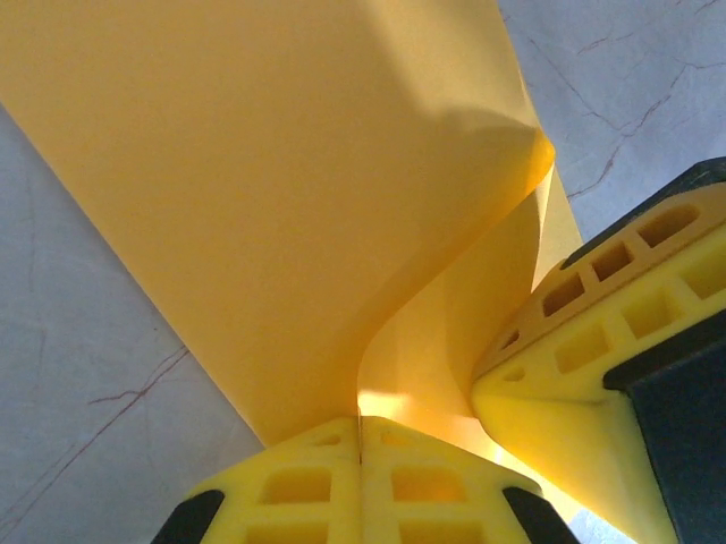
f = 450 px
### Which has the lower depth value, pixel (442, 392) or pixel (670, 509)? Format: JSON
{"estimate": "pixel (670, 509)"}

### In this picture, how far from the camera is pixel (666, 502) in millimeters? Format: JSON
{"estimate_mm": 69}

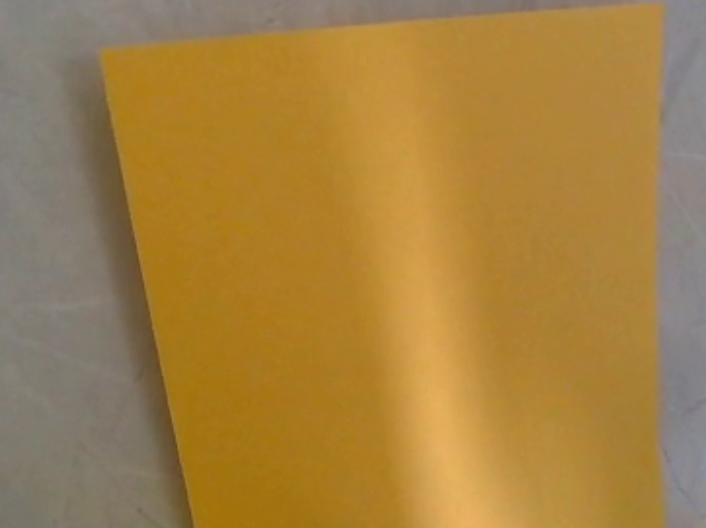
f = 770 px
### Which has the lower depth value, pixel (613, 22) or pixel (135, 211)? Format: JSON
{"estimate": "pixel (135, 211)"}

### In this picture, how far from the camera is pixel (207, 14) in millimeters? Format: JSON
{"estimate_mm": 76}

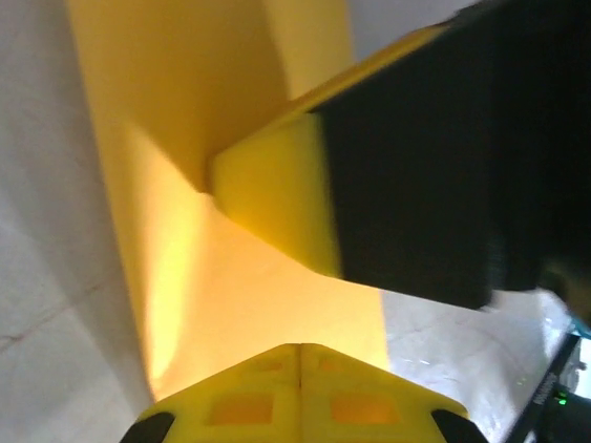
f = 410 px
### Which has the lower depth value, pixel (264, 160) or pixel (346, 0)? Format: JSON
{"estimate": "pixel (264, 160)"}

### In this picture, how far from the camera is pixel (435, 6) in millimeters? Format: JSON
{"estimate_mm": 164}

